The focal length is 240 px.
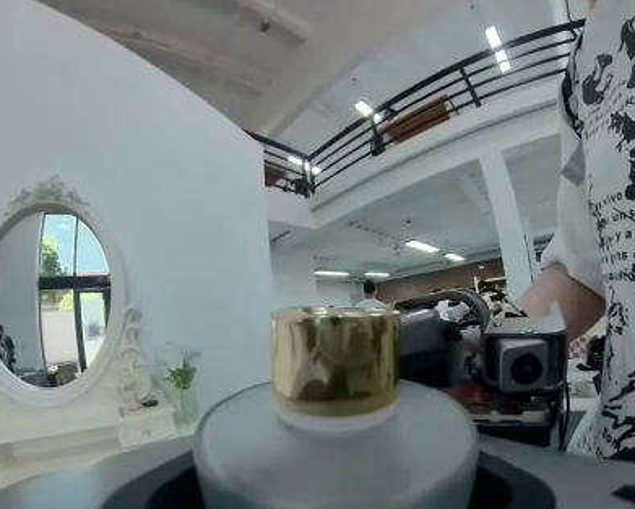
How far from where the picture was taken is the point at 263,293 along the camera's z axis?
3.715 feet

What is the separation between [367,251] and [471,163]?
2.67 meters

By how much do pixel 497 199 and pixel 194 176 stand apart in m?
2.32

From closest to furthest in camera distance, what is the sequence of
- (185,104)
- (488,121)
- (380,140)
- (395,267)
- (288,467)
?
(288,467)
(185,104)
(488,121)
(380,140)
(395,267)

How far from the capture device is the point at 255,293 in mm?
1100

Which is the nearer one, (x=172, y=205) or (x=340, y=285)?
(x=172, y=205)

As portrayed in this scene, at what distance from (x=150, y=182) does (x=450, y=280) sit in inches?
206.57

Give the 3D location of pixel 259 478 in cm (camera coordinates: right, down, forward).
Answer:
(-1.8, 6.2, 5.1)

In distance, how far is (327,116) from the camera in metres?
3.54

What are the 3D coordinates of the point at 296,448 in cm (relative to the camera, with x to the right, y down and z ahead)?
(-0.7, 5.7, 5.9)

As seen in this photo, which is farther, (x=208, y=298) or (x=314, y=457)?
(x=208, y=298)

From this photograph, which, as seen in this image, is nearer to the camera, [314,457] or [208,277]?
[314,457]

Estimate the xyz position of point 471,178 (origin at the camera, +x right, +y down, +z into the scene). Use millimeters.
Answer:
(1784, -975, 2621)

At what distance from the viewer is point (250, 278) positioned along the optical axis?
110.4 centimetres

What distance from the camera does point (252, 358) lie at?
97.8cm

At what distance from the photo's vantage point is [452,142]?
7.439ft

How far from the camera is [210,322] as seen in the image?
0.89 meters

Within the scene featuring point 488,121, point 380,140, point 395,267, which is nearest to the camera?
point 488,121

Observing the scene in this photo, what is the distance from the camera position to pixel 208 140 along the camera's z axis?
1134 mm

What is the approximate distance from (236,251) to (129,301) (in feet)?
1.61

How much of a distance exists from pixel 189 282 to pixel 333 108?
343.0 cm

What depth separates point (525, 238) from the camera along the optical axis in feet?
5.76

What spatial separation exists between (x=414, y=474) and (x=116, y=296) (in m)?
0.92
